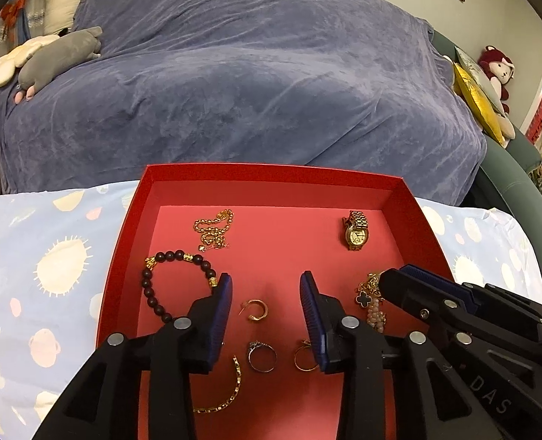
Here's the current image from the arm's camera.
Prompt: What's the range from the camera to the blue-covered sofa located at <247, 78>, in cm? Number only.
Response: 51.2

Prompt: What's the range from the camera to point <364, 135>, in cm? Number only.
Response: 62.0

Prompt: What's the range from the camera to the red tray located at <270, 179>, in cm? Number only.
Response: 19.3

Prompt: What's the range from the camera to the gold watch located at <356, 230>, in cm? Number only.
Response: 19.3

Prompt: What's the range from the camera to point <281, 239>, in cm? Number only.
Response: 19.7

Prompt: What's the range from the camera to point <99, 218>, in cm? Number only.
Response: 17.7

